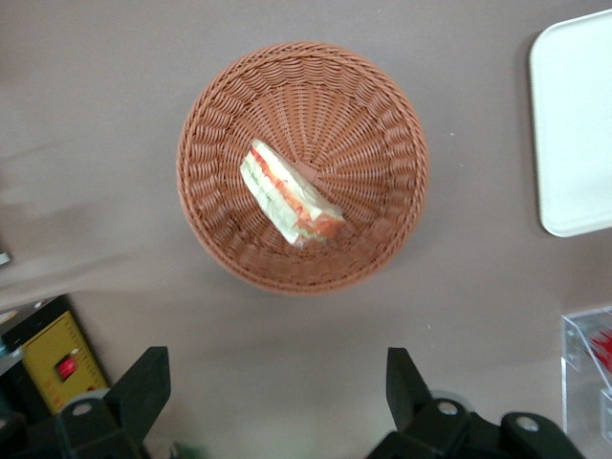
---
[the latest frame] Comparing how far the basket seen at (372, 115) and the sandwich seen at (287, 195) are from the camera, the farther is the basket.
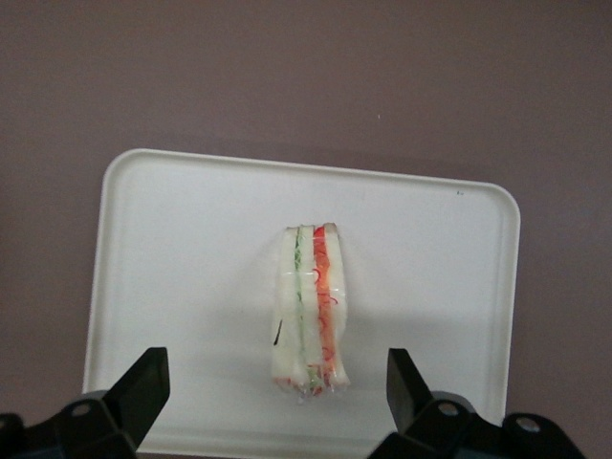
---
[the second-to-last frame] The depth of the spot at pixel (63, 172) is 48.4 cm.
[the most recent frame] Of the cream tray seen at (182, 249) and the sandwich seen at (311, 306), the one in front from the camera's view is the sandwich.
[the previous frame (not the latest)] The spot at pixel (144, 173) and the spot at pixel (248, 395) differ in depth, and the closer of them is the spot at pixel (144, 173).
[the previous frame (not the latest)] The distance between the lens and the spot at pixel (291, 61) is 41.0 cm.
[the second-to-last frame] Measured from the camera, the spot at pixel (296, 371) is 57.0 cm away.
